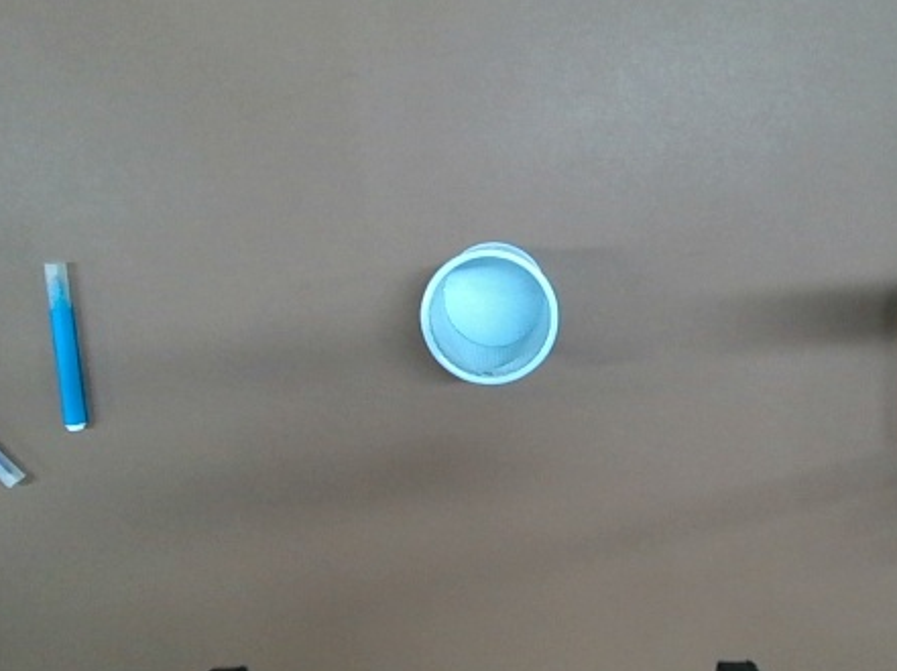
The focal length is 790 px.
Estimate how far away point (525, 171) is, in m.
0.58
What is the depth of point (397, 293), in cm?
60.6
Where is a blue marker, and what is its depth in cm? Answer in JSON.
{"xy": [55, 271], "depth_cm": 59.5}
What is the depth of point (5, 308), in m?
0.61
